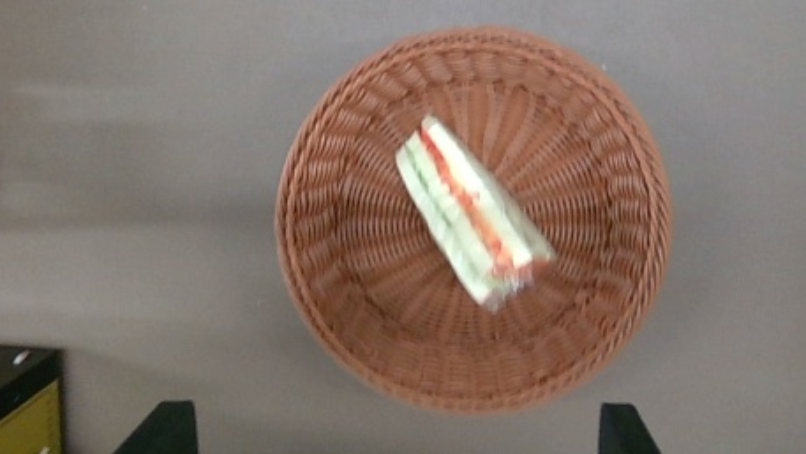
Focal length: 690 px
<question>Tell me the sideways distance I'd have to cover to line up with the round reddish-brown wicker basket @ x=545, y=121. (Unit: meters) Just the number. Count right as positive.</question>
<answer>0.086</answer>
<question>need the TCP aimed at the round reddish-brown wicker basket @ x=545, y=121, camera frame up or down?</question>
<answer>up</answer>
<question>How far ahead of your fingertips is the round reddish-brown wicker basket @ x=545, y=121, counting only the way the gripper faces? (Unit: meters) Just the number.</question>
<answer>0.385</answer>
